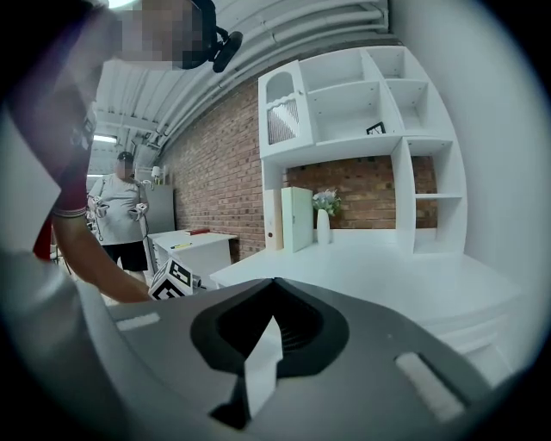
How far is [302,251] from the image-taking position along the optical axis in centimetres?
64.5

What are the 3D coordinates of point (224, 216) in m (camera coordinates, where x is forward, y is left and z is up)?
(1.342, 0.553, 0.006)

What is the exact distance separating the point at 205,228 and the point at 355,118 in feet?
6.039

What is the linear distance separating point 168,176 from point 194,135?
1.222 meters

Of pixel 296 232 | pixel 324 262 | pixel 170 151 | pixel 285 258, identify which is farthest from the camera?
pixel 170 151

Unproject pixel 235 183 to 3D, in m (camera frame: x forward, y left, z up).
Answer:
(1.229, 0.397, 0.327)

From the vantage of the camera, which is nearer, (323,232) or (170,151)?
(323,232)

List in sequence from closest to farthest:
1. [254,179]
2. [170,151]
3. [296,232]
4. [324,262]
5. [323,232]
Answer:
[324,262]
[296,232]
[323,232]
[254,179]
[170,151]

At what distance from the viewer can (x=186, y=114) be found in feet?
4.729

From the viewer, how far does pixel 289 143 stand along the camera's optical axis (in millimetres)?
599

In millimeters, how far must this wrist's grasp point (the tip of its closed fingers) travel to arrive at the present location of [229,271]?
428

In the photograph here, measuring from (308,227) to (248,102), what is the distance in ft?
4.545

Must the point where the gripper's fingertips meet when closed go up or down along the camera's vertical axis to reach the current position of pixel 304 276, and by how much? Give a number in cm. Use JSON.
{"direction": "down", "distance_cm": 14.5}

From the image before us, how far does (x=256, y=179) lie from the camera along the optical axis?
1103 mm

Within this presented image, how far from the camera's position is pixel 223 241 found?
3.622 ft

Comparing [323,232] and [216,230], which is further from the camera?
[216,230]

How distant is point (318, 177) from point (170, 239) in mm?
1453

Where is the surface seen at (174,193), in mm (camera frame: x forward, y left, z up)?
(2049, 1886, 443)

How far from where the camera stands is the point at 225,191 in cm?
130.6

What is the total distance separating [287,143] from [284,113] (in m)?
0.200

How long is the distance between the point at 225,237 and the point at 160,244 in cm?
61.7

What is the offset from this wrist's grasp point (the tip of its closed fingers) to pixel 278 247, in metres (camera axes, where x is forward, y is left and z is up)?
(0.587, -0.021, -0.112)

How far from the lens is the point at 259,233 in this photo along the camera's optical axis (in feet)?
3.702

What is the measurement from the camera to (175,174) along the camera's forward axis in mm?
2001

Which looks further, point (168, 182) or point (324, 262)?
point (168, 182)

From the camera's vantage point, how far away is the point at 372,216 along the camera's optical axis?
2.305 ft

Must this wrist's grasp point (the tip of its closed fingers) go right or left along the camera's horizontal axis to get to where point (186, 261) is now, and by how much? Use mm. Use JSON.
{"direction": "left", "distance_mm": 643}
